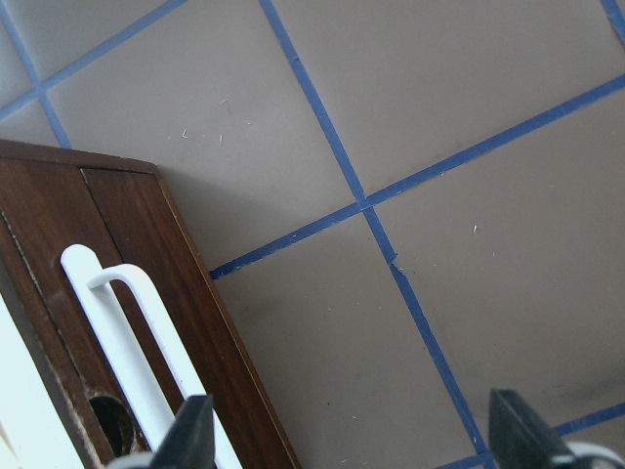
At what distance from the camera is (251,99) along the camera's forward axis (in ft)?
1.33

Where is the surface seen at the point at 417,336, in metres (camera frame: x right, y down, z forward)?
(0.090, 0.087, 0.395)

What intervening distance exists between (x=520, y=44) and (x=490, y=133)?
73mm

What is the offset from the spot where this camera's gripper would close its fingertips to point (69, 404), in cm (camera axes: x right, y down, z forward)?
(-13.0, 2.4, 5.8)

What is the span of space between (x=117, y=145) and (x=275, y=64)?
0.557 ft

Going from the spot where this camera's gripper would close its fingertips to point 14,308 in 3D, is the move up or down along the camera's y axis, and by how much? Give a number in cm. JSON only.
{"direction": "up", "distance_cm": 2.3}

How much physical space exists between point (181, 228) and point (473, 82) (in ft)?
0.92

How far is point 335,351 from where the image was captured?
40.9 centimetres

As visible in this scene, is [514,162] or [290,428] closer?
[514,162]

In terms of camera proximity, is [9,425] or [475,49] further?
[475,49]

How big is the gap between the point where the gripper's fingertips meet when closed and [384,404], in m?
0.27

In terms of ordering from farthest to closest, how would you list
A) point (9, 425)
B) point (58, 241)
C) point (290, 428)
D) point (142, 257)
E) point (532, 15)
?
point (290, 428), point (532, 15), point (142, 257), point (58, 241), point (9, 425)

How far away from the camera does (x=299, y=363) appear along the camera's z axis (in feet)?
1.36

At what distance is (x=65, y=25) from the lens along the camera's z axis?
43.3 cm

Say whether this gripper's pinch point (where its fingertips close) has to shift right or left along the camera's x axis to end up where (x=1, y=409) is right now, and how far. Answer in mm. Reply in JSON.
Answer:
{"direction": "left", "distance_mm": 147}

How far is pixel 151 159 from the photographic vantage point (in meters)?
0.43

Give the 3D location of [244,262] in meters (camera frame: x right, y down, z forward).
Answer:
(-0.063, 0.024, 0.418)

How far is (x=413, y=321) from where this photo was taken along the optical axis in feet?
1.29

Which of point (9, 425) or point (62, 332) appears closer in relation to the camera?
point (9, 425)

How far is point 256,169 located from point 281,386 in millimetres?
201

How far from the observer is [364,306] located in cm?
40.1

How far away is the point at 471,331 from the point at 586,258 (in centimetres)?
10.9

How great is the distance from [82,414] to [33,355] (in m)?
0.04

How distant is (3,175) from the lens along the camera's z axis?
24.4cm

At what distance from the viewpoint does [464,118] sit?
375 millimetres

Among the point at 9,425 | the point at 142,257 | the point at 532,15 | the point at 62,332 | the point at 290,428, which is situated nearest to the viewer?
the point at 9,425

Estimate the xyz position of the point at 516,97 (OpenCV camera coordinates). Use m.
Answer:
(0.164, -0.112, 0.366)
